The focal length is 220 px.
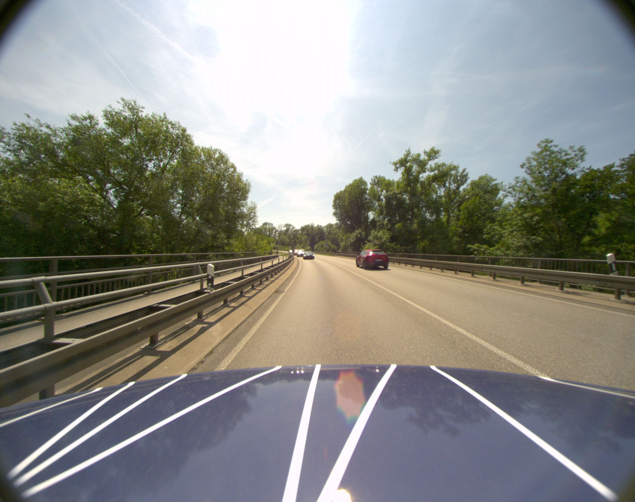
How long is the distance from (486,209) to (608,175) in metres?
39.8

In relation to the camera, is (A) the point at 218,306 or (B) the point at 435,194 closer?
(A) the point at 218,306

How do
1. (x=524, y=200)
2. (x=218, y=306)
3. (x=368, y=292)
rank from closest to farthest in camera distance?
(x=218, y=306)
(x=368, y=292)
(x=524, y=200)

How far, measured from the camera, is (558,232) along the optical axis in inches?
797

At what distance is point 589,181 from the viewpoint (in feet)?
69.1

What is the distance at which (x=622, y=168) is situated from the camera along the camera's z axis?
20388 mm

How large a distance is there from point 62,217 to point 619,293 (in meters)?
20.4

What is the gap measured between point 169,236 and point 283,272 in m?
7.52

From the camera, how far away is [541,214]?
1997 centimetres

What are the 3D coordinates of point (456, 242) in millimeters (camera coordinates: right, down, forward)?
(33287, -2606, 53821)

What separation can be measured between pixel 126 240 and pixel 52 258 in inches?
195

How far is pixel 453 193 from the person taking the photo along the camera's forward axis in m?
71.4

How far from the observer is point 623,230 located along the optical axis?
16.5 m

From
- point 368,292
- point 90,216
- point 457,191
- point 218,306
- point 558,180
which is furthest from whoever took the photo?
point 457,191

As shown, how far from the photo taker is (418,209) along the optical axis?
61421 millimetres

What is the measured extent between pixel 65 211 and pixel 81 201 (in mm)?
1786

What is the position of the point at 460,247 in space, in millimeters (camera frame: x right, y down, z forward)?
(37991, -1647, 59913)

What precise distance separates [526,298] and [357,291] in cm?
546

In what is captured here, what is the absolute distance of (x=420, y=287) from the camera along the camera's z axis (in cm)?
954

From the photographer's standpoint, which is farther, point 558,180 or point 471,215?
point 471,215

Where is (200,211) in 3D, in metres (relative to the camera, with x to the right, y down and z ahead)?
(-10.92, -3.86, 20.65)

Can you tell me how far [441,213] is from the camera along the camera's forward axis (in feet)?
177

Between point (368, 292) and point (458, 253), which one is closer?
point (368, 292)
